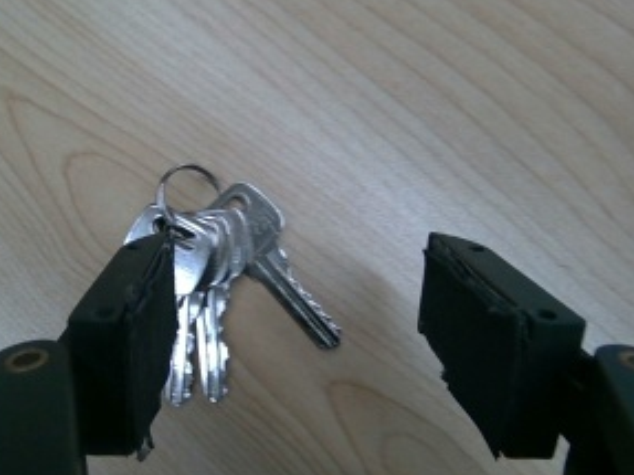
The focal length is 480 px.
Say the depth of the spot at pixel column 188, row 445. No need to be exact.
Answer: 13 cm.
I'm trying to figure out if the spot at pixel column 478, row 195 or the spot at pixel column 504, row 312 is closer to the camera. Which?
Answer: The spot at pixel column 504, row 312.
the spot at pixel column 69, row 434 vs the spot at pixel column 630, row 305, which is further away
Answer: The spot at pixel column 630, row 305.
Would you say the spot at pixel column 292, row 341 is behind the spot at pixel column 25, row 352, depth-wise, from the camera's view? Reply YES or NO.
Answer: YES.
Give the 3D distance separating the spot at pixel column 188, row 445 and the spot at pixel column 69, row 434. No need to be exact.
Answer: 8 cm.
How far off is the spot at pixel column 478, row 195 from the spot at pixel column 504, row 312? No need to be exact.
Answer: 7 cm.
